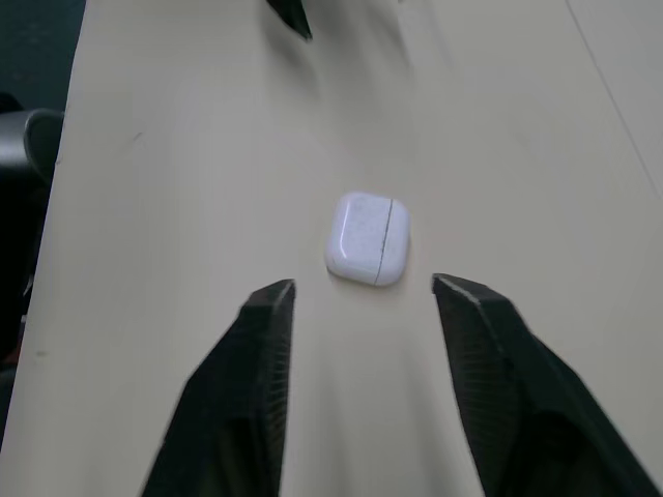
the point at (354, 16) depth estimate ... 30 cm.
the white earbud case near (367, 237) distance from viewpoint ... 21 cm.
Distance (the white earbud case near (367, 237), the point at (379, 78)) ... 13 cm.
